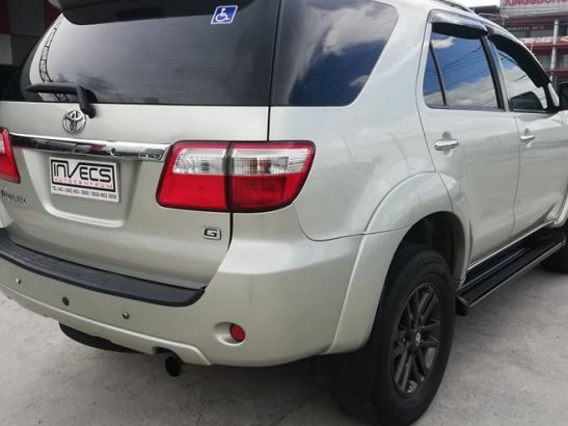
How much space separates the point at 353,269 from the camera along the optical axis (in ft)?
7.17

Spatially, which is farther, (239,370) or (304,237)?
(239,370)

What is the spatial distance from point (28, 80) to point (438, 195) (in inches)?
70.9

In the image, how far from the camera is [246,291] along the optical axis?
2.00 metres

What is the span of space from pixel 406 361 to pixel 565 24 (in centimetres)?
8687

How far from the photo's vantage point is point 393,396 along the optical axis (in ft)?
8.30

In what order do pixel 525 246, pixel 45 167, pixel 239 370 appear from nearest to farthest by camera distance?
pixel 45 167, pixel 239 370, pixel 525 246

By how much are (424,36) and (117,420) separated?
2.14 metres

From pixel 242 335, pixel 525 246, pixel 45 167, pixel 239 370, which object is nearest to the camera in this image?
pixel 242 335

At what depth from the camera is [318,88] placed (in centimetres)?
217

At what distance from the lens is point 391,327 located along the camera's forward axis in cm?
242

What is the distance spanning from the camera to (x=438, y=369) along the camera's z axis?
9.39 feet

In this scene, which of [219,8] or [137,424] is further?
[137,424]

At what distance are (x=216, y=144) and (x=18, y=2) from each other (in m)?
18.6

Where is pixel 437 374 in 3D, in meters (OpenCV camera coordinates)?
(0.69, 0.73, 2.85)

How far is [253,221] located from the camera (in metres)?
2.02

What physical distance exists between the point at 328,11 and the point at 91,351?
224cm

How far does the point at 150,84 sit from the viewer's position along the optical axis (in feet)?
7.48

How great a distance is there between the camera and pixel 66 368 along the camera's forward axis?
3.27 metres

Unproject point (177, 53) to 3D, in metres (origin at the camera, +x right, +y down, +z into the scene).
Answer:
(-0.38, -0.57, 2.28)

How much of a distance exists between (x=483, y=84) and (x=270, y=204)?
6.11 ft

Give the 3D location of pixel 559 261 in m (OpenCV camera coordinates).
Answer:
(2.13, 0.37, 4.90)

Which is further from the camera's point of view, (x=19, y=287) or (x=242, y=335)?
(x=19, y=287)
